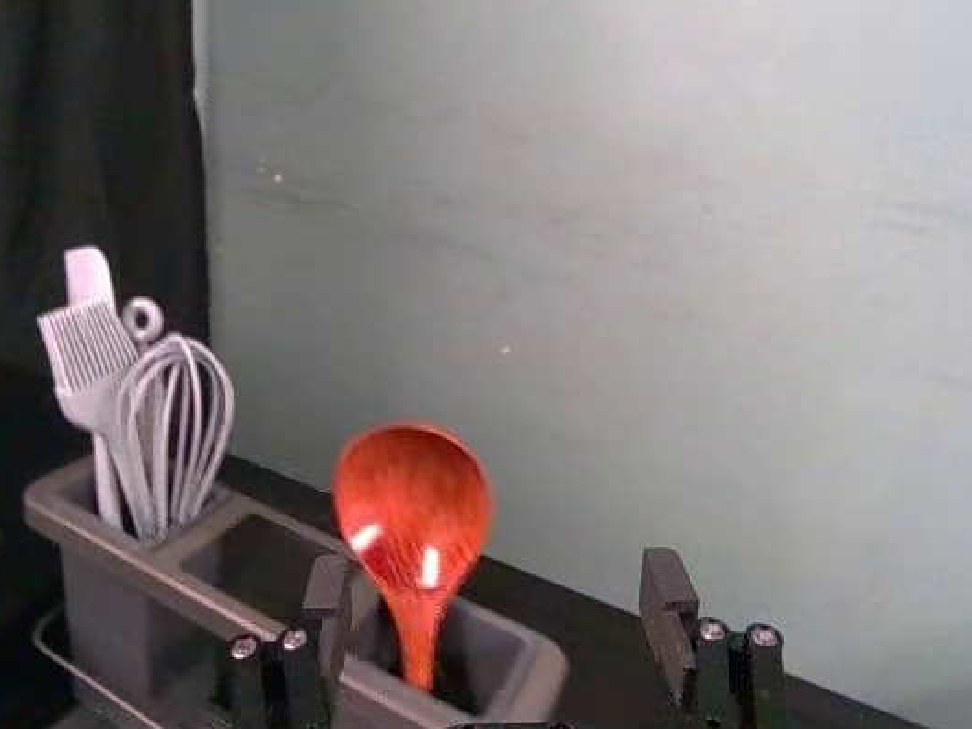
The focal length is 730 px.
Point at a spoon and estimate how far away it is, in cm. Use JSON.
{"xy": [413, 512], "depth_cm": 27.9}
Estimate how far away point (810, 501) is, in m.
0.741
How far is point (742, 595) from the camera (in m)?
0.802
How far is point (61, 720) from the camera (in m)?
0.369
